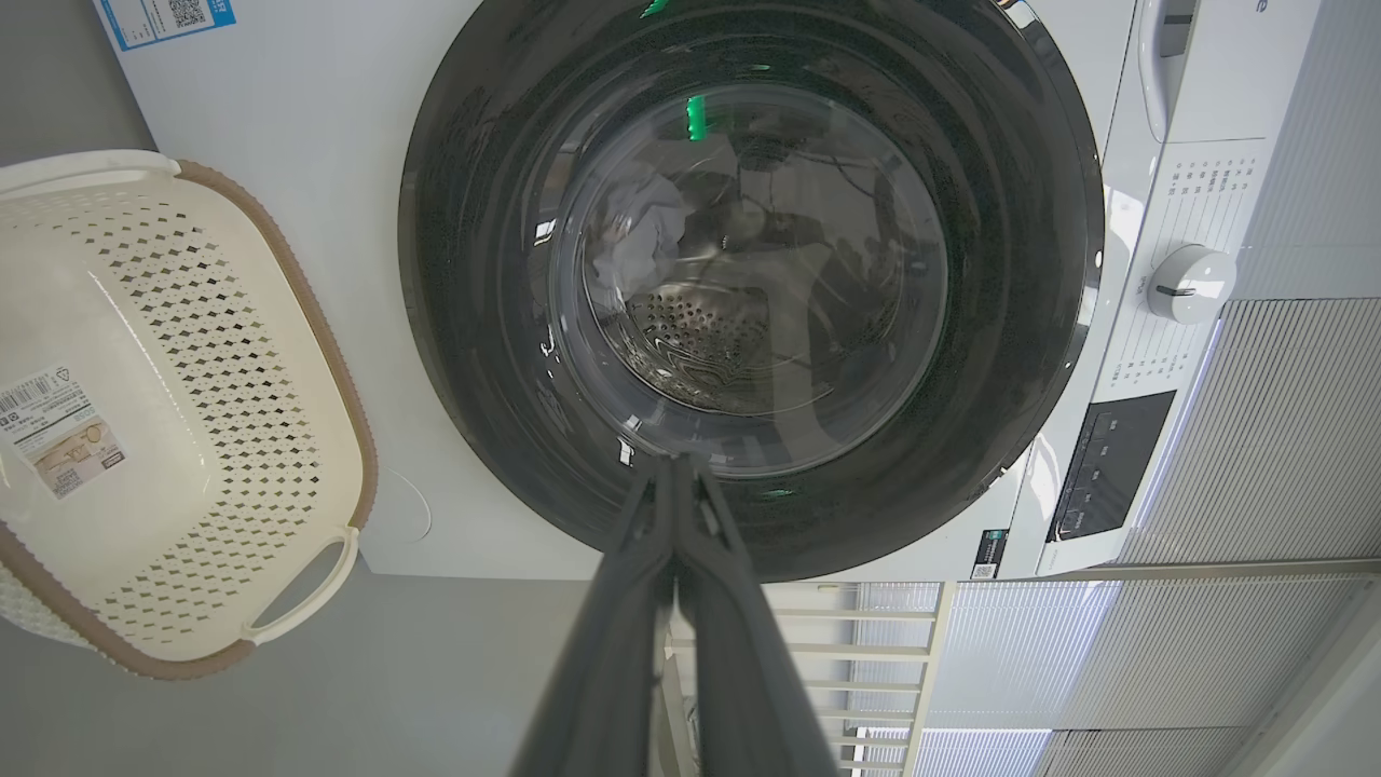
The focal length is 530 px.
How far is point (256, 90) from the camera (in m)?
0.343
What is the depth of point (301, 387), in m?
0.410
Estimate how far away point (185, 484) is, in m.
0.401
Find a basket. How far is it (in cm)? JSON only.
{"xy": [189, 451], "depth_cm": 40.6}
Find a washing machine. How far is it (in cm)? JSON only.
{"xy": [769, 235], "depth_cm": 39.3}
